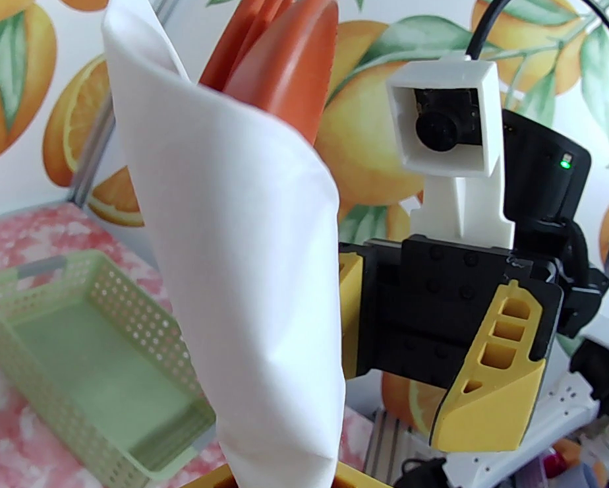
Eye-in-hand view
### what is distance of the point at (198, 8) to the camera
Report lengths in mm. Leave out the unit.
705

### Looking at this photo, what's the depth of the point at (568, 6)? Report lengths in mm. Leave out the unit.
550

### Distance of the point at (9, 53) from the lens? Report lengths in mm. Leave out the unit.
470

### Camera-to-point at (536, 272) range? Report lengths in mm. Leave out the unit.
158

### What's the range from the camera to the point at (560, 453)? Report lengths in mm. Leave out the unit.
729

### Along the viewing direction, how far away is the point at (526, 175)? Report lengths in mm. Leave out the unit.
219

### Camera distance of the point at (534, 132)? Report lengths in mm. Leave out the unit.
211

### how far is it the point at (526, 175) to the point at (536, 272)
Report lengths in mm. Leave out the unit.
83

